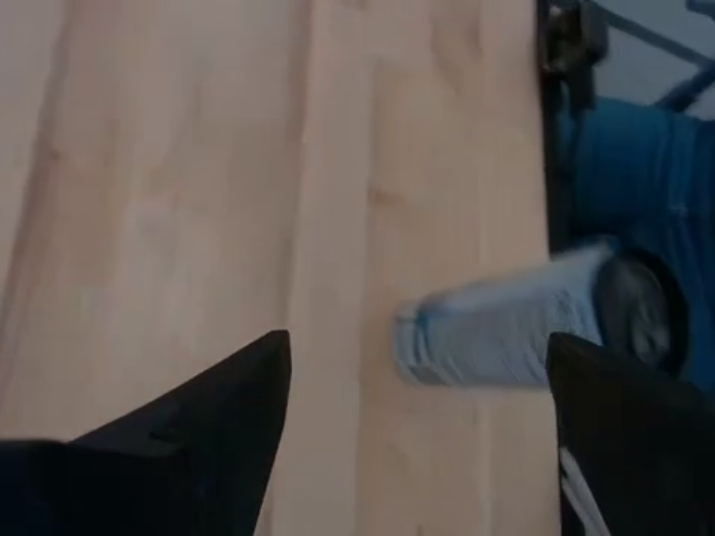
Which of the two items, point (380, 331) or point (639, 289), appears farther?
point (380, 331)

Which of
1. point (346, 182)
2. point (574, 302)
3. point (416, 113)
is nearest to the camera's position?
point (574, 302)

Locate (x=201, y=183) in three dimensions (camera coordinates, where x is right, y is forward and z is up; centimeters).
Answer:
(-9.0, 28.7, 4.9)

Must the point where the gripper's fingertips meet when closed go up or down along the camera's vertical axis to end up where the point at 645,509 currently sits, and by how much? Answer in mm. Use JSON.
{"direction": "down", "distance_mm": 18}

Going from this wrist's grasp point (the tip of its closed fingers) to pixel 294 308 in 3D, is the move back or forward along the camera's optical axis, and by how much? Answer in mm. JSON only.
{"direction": "forward", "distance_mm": 183}

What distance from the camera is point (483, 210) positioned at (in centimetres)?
36.2

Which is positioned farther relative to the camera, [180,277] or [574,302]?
[180,277]

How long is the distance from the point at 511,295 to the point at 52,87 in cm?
26.3

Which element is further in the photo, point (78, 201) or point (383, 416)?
point (383, 416)

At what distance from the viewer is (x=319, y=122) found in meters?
0.33

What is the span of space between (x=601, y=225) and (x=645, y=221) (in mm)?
57

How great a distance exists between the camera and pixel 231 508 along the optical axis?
0.07 m

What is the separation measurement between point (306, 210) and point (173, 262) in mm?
85

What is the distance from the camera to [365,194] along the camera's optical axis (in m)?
0.33

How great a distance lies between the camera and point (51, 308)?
9.68 inches

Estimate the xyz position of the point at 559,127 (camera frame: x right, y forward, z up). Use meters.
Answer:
(0.168, 0.390, 0.117)

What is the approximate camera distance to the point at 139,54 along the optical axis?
0.29 metres

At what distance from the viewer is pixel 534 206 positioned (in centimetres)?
38.3

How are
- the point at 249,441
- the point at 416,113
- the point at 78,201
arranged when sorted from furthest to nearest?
the point at 416,113, the point at 78,201, the point at 249,441

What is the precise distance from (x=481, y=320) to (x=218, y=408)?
0.17 meters

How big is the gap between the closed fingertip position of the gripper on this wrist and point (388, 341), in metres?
0.20

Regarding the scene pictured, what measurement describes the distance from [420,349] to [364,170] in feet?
0.44

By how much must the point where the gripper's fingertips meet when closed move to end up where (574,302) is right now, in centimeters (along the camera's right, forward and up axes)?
(6.3, 6.4, 0.7)

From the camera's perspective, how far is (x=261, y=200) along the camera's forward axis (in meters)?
0.30

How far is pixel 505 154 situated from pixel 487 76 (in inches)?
2.67

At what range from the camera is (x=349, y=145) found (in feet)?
1.08

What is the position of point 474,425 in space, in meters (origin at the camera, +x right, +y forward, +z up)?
(0.079, 0.319, -0.106)
